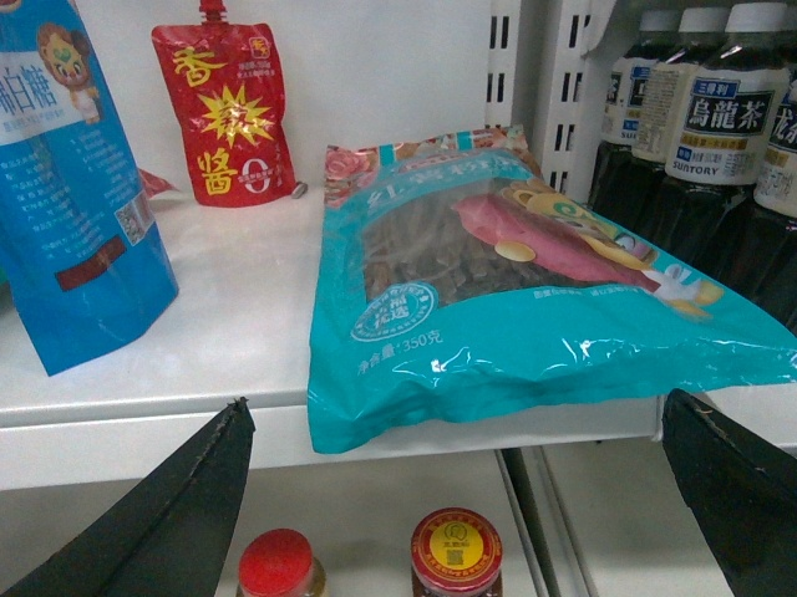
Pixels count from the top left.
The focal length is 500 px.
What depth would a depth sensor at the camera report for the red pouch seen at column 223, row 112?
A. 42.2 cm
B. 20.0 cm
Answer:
A. 42.2 cm
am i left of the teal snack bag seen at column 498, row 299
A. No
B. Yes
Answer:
B. Yes
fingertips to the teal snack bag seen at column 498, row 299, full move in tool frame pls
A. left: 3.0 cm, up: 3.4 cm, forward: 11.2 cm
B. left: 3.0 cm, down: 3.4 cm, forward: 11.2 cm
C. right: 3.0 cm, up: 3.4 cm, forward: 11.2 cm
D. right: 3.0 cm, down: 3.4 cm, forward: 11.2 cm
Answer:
D. right: 3.0 cm, down: 3.4 cm, forward: 11.2 cm
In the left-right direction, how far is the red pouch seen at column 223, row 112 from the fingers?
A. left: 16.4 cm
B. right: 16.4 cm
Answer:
A. left: 16.4 cm
